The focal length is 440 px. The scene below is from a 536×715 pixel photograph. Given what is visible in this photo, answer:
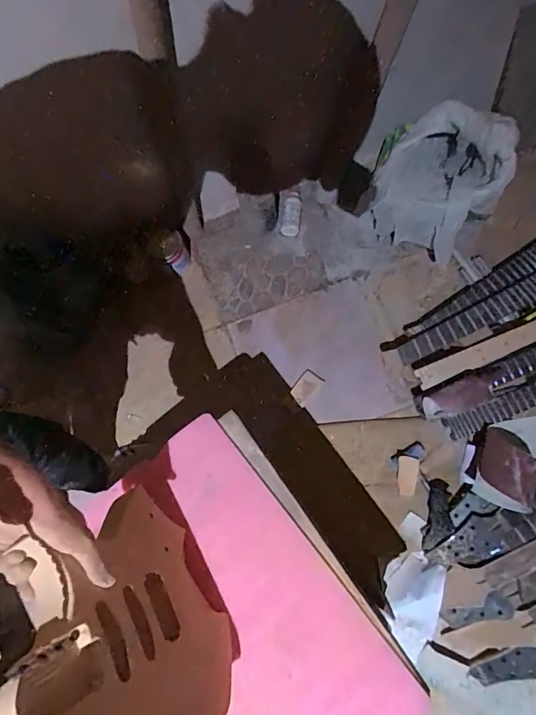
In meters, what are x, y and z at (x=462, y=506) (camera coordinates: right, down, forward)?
(0.439, 0.337, 0.985)

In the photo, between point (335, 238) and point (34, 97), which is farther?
point (335, 238)

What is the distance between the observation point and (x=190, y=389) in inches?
46.19

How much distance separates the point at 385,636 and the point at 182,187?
1.084m

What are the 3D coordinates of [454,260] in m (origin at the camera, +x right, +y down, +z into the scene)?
(0.488, -0.254, 1.143)

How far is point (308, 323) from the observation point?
1.169 metres

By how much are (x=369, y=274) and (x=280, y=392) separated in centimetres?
40.1

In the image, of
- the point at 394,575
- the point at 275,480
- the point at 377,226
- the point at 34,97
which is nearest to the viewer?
the point at 275,480

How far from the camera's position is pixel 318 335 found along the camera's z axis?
1.163 meters

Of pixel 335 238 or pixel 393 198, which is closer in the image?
pixel 393 198

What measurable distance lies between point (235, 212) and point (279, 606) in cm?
97.4

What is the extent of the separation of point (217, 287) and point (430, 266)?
1.889 feet

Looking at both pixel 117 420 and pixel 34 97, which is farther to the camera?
pixel 117 420

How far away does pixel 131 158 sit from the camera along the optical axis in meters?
0.949

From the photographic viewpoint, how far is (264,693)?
627 mm

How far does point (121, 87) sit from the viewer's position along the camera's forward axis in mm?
782

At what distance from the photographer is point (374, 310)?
1.158 metres

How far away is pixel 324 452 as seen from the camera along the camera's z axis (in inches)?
41.83

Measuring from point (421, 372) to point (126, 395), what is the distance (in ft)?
2.559

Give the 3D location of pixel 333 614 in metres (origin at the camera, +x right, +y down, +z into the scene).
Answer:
(0.095, 0.374, 0.634)

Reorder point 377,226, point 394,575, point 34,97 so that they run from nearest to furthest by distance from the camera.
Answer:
point 34,97 → point 394,575 → point 377,226

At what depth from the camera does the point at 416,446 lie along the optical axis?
42.31 inches

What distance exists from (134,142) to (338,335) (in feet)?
2.146
